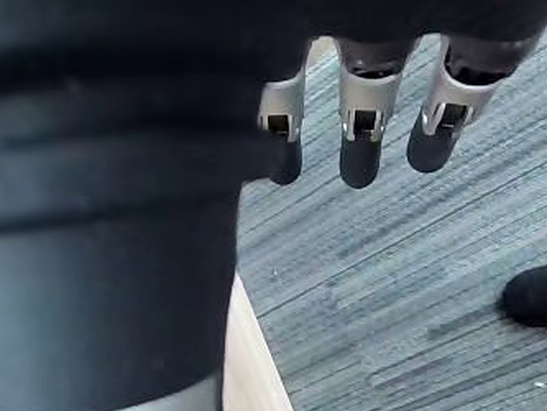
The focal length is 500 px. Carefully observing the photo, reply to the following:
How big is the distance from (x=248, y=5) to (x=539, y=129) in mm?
639

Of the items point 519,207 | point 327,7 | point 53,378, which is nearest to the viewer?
point 53,378

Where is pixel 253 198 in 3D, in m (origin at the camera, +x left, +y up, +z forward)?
(0.031, 0.009, 0.767)

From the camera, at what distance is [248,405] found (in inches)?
24.68

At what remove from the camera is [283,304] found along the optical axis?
71.0cm

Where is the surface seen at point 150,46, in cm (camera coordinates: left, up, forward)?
(1.0, 1.3, 4.4)

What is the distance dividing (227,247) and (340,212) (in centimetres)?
64.9

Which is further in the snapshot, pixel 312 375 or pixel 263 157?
pixel 312 375

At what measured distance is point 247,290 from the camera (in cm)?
74.1

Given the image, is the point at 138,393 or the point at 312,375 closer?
the point at 138,393

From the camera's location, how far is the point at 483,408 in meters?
0.562

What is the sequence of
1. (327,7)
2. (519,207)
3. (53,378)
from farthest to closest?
(519,207) → (327,7) → (53,378)

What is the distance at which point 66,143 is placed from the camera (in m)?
0.043

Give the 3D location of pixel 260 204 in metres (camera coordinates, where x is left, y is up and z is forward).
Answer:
(0.021, 0.000, 0.760)

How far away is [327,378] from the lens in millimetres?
656

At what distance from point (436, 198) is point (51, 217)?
640mm

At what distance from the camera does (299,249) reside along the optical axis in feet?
2.348

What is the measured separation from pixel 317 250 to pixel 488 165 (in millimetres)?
243

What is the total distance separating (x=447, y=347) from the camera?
1.954 feet

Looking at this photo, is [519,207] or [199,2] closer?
[199,2]

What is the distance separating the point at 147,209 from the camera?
4.6 centimetres

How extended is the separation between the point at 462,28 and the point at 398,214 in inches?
23.46
